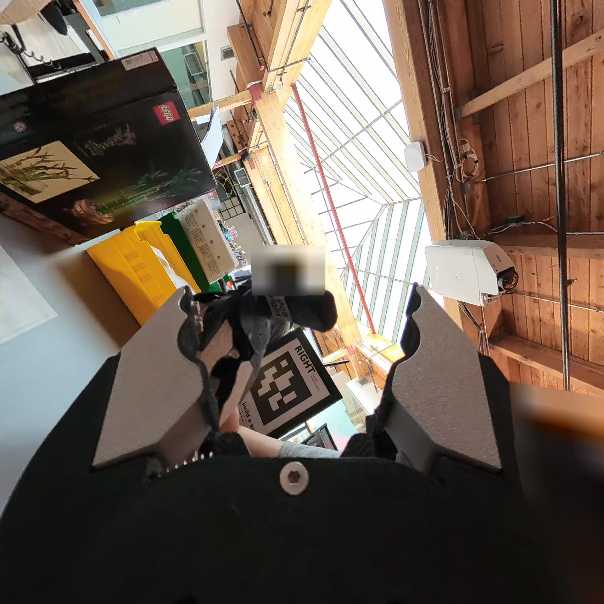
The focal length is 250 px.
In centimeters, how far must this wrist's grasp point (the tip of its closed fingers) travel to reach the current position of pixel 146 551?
12.7

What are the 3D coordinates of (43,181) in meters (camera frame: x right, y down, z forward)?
(-0.317, -0.147, 0.310)

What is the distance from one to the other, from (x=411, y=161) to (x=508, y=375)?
116.51 inches

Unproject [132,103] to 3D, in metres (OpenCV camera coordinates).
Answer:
(-0.190, -0.222, 0.284)

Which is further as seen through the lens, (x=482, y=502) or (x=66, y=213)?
(x=66, y=213)

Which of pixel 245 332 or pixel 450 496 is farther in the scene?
pixel 245 332

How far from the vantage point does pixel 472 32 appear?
2095 mm

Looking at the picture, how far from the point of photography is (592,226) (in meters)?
1.936

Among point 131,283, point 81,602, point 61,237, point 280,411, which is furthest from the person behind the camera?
point 280,411

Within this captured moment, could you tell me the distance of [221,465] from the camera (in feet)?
0.172

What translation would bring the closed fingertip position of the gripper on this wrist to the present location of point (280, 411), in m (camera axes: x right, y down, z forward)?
(-0.057, 0.308, 0.530)

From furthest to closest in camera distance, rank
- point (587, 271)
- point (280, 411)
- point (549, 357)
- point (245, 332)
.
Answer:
point (549, 357) > point (587, 271) > point (280, 411) > point (245, 332)

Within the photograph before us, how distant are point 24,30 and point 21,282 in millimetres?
3848

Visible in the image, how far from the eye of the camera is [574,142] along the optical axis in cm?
182.0

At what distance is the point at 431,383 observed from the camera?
0.074 meters

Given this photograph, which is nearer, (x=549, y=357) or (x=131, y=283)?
(x=131, y=283)

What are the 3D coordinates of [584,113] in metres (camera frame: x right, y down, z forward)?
(1.917, -1.284, 1.722)

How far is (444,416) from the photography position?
6.5 centimetres

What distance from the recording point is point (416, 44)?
2034 millimetres

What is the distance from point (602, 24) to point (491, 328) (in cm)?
253.9

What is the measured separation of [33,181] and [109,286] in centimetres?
21.5

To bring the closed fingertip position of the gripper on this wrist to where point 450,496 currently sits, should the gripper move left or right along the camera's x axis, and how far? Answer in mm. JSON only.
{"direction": "right", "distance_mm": 28}

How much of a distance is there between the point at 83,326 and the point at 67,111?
0.264 meters

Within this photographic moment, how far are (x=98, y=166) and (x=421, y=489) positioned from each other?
1.481 feet

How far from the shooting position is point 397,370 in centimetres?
7.8

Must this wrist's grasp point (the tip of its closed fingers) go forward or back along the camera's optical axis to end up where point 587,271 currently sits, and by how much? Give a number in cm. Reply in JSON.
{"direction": "forward", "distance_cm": 193.9}

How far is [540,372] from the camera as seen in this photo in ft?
9.528
